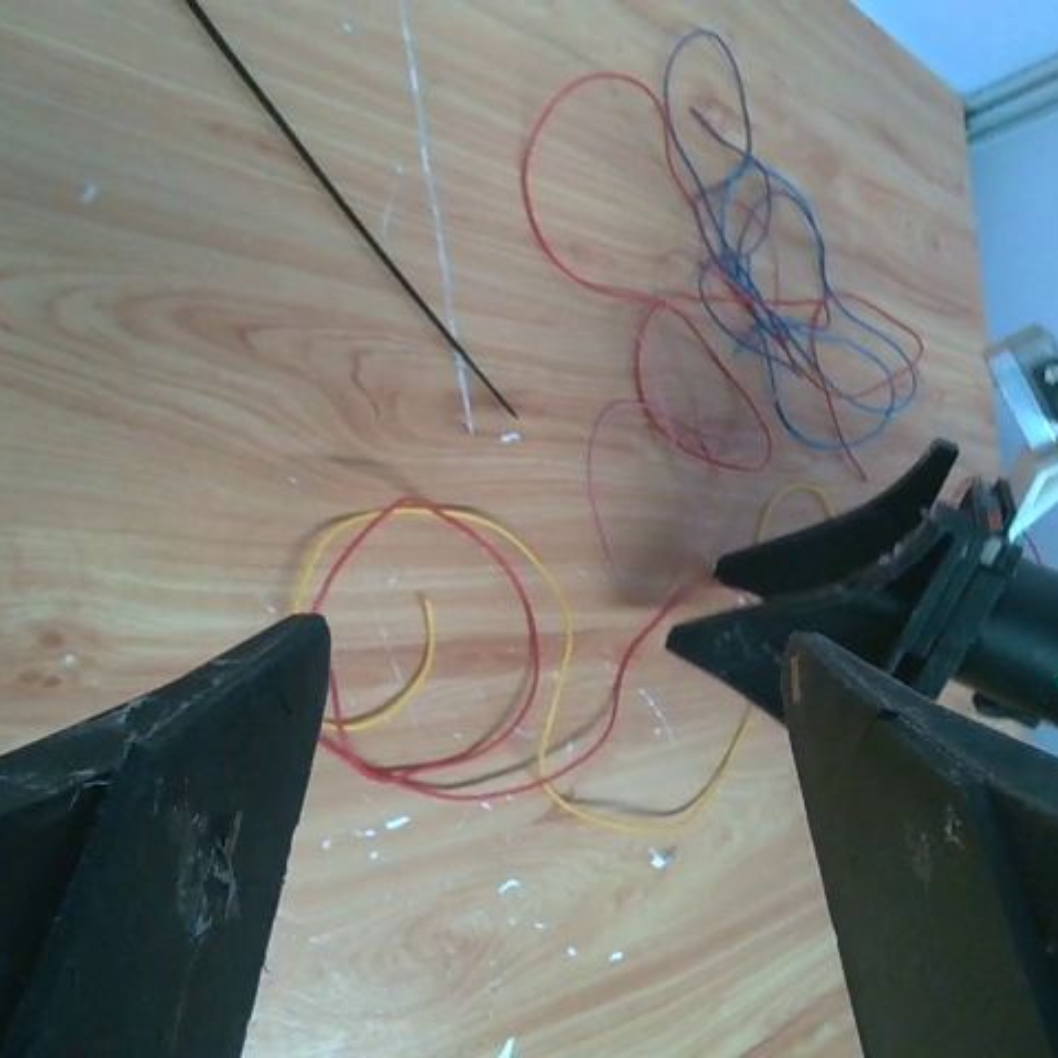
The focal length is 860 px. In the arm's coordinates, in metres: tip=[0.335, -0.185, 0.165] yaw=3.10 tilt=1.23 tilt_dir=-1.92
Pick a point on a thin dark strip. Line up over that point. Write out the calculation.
Thin dark strip: at (270, 109)
Going straight down, the gripper lands at: (231, 679)
Error right in the picture ≈ -0.014 m (measured parallel to the ground, though from here the point appears right of the landing spot)
Error up in the picture ≈ 0.191 m
Picture right, in the arm's axes = (cos(yaw), sin(yaw)) = (cos(3.10), sin(3.10)) = (-0.999, 0.042)
Picture up, in the arm's axes = (-sin(yaw), cos(yaw)) = (-0.042, -0.999)
Move = error right * picture right + error up * picture up = -0.014 * (-0.999, 0.042) + 0.191 * (-0.042, -0.999) = (0.006, -0.191) m
Goal = tip + move = (0.335, -0.185) + (0.006, -0.191) = (0.341, -0.376) m
Distance to move = sqrt(0.006^2 + (-0.191)^2) = 0.191 m
Lined up to begin with (within 0.02 m)? 0.191 >= 0.02, so no
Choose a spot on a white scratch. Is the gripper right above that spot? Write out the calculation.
White scratch: at (417, 89)
Going straight down, the gripper lands at: (231, 679)
Error right in the picture ≈ 0.042 m
Error up in the picture ≈ 0.232 m
Picture right, in the arm's axes = (cos(yaw), sin(yaw)) = (cos(3.10), sin(3.10)) = (-0.999, 0.042)
Picture up, in the arm's axes = (-sin(yaw), cos(yaw)) = (-0.042, -0.999)
Move = error right * picture right + error up * picture up = 0.042 * (-0.999, 0.042) + 0.232 * (-0.042, -0.999) = (-0.052, -0.230) m
Goal = tip + move = (0.335, -0.185) + (-0.052, -0.230) = (0.283, -0.415) m
Distance to move = sqrt((-0.052)^2 + (-0.230)^2) = 0.236 m
Lined up (within 0.02 m)? 0.236 >= 0.02, so no
